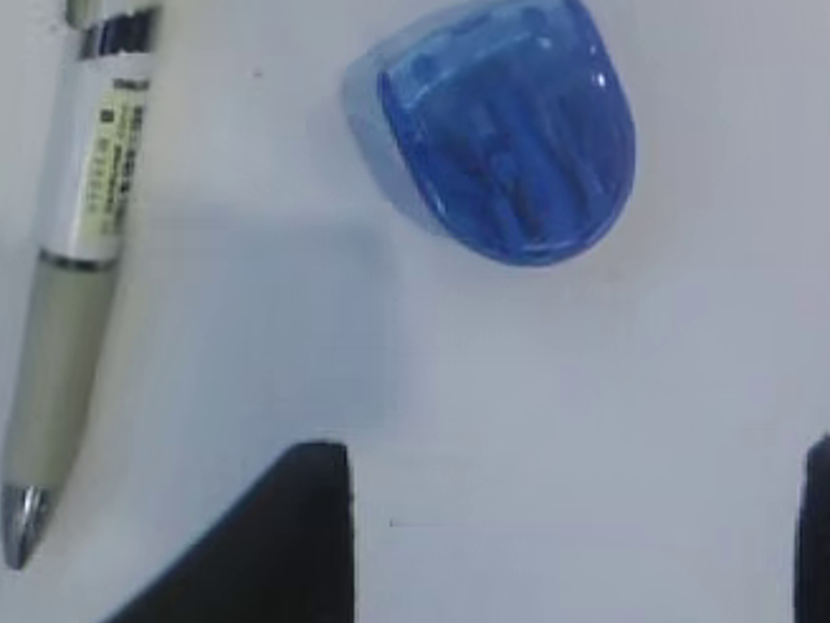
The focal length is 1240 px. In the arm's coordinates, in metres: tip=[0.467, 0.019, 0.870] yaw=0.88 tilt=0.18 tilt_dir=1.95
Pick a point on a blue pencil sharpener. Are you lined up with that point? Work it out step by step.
Blue pencil sharpener: pixel (507, 130)
Going straight down, the gripper lands at: (523, 268)
Error right in the image ≈ -0.003 m
Error up in the image ≈ 0.027 m
Image right, in the arm's axes = (cos(yaw), sin(yaw)) = (cos(0.88), sin(0.88)) = (0.637, 0.771)
Image up, in the arm's axes = (-sin(yaw), cos(yaw)) = (-0.771, 0.637)
Move = error right × image right + error up × image up = -0.003 × (0.637, 0.771) + 0.027 × (-0.771, 0.637) = (-0.023, 0.015) m
Target = tip + move = (0.467, 0.019) + (-0.023, 0.015) = (0.444, 0.034) m
Length of the move = √((-0.023)² + 0.015²) = 0.027 m
Lined up (within 0.02 m)? 0.027 ≥ 0.02, so no
